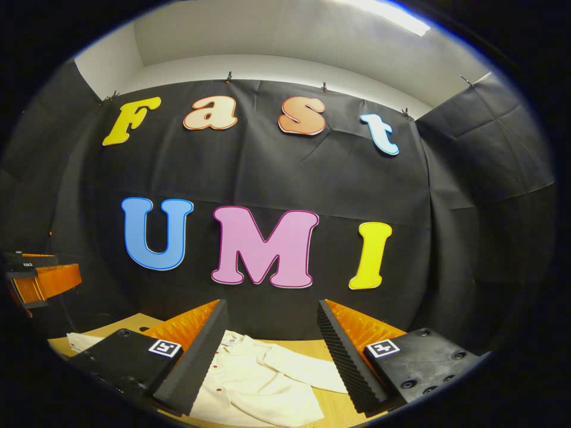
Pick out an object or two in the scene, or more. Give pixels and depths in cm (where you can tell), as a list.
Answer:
- shirt (259, 380)
- wooden table (320, 351): 58.6 cm

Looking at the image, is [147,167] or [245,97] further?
[245,97]

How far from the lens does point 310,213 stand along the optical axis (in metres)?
0.699

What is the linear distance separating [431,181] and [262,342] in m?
1.305

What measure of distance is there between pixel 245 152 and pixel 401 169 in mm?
781

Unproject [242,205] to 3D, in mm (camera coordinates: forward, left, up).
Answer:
(663, 152, 35)

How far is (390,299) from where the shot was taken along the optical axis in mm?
715

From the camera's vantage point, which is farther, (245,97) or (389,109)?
(389,109)

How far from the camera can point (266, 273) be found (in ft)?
2.120

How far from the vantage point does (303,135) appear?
30.96 inches

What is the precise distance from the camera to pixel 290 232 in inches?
26.54

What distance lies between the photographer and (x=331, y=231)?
710 mm

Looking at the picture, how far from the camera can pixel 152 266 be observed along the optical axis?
1.909 ft

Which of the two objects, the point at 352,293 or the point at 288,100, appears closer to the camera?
the point at 352,293

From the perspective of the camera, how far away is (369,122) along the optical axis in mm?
894

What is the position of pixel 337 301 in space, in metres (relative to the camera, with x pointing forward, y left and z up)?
(0.683, -0.218, -0.401)

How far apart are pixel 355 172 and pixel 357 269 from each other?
46.6 cm

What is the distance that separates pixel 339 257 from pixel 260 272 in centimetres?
30.9
